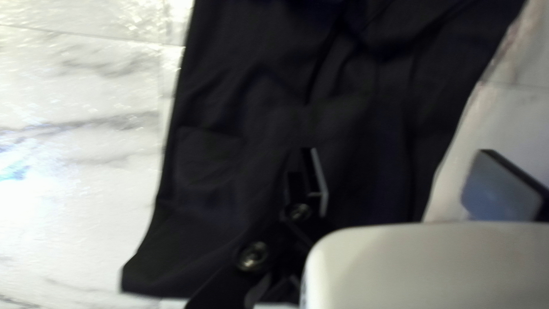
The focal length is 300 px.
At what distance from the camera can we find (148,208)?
286mm

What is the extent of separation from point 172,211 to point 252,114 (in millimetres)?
113

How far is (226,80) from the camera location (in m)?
0.230

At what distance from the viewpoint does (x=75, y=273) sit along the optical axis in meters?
0.328

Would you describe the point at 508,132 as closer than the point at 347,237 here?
No

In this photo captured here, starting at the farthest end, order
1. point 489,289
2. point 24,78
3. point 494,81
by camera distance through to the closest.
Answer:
point 24,78, point 494,81, point 489,289

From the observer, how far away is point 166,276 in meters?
0.250

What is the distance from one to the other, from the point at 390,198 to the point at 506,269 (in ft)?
0.509

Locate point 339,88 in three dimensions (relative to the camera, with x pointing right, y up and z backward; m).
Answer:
(0.052, 0.048, -0.213)

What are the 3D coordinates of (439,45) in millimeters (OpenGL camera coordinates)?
(109, 69, -189)

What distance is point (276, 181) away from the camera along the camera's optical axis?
0.226 meters

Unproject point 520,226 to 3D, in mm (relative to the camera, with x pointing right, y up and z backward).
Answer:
(67, -18, -79)

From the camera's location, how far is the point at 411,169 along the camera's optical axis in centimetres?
21.5

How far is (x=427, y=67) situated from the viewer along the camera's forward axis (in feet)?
0.637

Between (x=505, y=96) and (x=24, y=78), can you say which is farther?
(x=24, y=78)

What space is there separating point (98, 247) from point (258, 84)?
0.241 m

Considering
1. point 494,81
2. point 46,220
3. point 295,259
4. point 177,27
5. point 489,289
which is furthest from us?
point 46,220

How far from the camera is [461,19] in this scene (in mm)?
183

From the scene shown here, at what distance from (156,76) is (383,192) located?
0.658 ft

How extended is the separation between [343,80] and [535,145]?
0.450ft

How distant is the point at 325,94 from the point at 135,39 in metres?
0.159

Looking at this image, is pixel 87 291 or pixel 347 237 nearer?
pixel 347 237

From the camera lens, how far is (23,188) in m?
0.311
